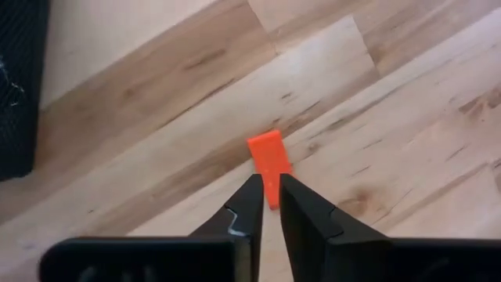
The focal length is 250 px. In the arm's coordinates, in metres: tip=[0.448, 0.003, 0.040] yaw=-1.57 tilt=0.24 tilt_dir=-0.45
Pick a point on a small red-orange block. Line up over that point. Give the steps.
Small red-orange block: pixel (268, 160)
Spot straight below the gripper: (259, 163)
Offset right in the picture ~ 0.005 m
Offset up in the picture ~ 0.002 m
Picture right, in the arm's axes = (cos(yaw), sin(yaw)) = (cos(-1.57), sin(-1.57)) = (0.001, -1.000)
Picture up, in the arm's axes = (-sin(yaw), cos(yaw)) = (1.000, 0.001)
Move = offset right * picture right + offset up * picture up = 0.005 * (0.001, -1.000) + 0.002 * (1.000, 0.001) = (0.002, -0.005) m
Target = tip + move = (0.448, 0.003) + (0.002, -0.005) = (0.450, -0.002) m
Distance to move = sqrt(0.002**2 + (-0.005)**2) = 0.005 m
Lined up before the move (within 0.02 m)? 0.005 < 0.02, so yes
